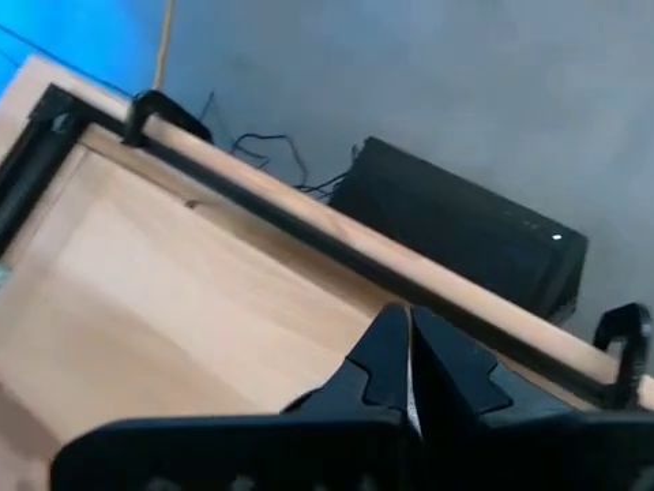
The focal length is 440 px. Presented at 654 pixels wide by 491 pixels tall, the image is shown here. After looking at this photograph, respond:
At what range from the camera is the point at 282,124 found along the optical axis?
157.5 centimetres

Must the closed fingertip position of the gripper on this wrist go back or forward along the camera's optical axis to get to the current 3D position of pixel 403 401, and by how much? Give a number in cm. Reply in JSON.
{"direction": "back", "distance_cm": 4.5}

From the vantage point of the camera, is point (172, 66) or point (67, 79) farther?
point (172, 66)

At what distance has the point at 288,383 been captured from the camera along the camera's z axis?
0.970 ft

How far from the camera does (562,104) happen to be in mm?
1247

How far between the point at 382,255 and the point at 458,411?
376 mm

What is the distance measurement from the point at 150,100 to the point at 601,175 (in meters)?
1.157

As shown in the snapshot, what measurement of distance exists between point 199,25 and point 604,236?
168.3cm

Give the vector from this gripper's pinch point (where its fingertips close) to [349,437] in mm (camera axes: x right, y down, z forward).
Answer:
(-21, -3, -73)

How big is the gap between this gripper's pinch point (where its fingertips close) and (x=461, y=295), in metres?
0.314

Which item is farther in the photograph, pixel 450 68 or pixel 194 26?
pixel 194 26

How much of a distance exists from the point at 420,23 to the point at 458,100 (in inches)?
13.09

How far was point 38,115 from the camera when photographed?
638 millimetres

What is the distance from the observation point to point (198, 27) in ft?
6.008

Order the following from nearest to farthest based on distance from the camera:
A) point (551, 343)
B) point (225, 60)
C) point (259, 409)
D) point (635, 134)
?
point (259, 409) → point (551, 343) → point (635, 134) → point (225, 60)

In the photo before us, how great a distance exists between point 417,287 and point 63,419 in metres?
0.305

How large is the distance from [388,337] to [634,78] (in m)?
1.505

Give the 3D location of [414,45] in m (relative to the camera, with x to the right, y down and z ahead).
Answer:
(0.300, -0.676, 1.467)

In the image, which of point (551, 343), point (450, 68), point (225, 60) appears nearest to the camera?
point (551, 343)

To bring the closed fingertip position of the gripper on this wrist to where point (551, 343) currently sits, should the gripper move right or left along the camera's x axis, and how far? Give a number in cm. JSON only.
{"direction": "right", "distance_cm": 17.2}

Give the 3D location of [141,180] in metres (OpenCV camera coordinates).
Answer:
(-0.151, -0.053, 0.381)

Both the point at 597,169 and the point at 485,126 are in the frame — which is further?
the point at 485,126

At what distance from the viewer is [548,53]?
129.7cm

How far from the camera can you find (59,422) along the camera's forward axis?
13.89 inches

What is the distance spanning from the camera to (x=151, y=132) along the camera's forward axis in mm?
573

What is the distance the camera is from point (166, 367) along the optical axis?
33.1cm

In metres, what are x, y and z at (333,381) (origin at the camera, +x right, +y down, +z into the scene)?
(0.001, 0.021, 0.068)
